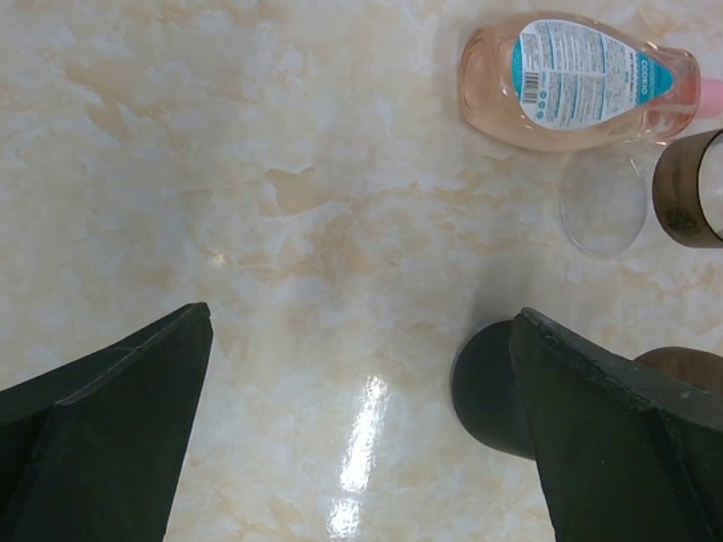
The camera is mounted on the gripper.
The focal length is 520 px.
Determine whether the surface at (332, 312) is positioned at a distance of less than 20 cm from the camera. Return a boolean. false
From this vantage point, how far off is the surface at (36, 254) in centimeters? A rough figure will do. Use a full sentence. The surface at (36, 254) is at a depth of 28 cm.
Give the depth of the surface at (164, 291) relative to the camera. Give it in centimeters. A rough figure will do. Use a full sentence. In this image, the depth of the surface at (164, 291) is roughly 30 cm.
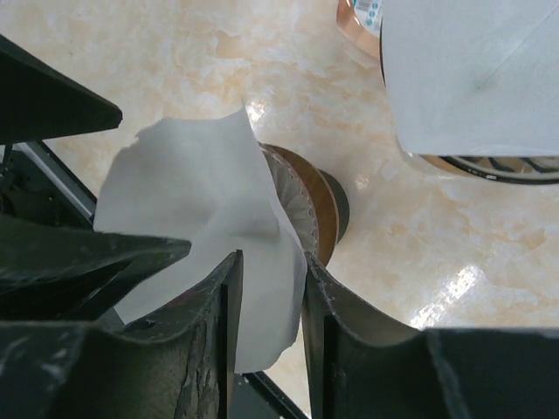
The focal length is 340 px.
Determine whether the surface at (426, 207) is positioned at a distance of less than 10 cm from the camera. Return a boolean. false
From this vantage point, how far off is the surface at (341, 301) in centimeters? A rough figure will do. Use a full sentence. The surface at (341, 301) is at a depth of 9 cm.
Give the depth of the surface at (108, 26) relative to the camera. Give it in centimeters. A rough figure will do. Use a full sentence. In this image, the depth of the surface at (108, 26) is roughly 41 cm.
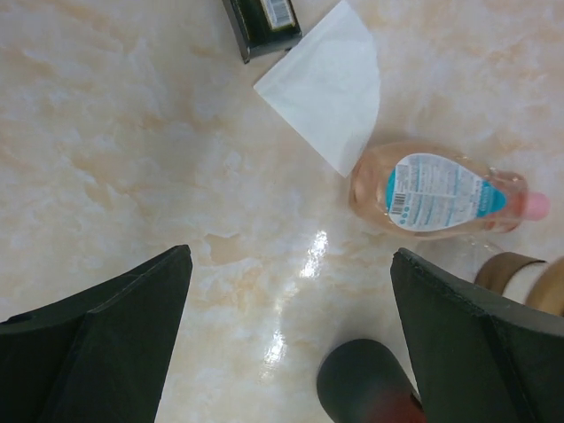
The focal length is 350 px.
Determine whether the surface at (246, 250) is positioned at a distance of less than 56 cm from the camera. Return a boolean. true
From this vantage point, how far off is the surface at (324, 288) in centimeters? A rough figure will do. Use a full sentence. The surface at (324, 288) is at a depth of 34 cm.
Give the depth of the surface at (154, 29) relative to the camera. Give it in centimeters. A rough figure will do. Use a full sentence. In this image, the depth of the surface at (154, 29) is roughly 28 cm.
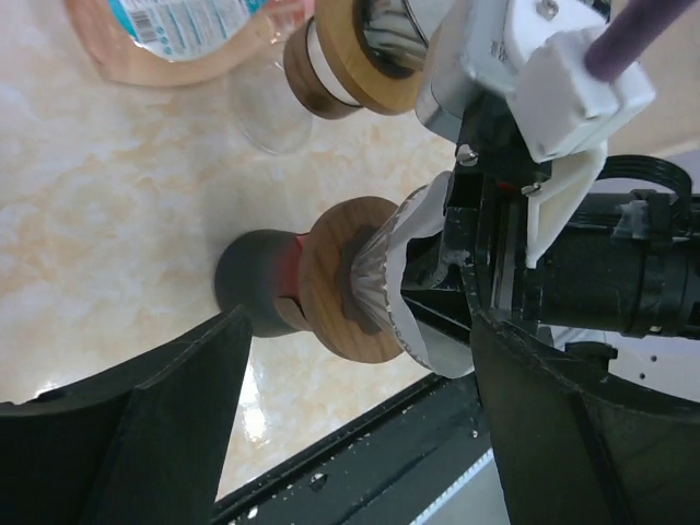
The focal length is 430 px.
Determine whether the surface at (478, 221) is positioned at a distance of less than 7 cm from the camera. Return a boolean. false
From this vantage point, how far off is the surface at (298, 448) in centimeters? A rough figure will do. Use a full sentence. The surface at (298, 448) is at a depth of 38 cm.
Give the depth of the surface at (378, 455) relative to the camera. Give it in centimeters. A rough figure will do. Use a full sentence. In this image, the depth of the surface at (378, 455) is roughly 43 cm.
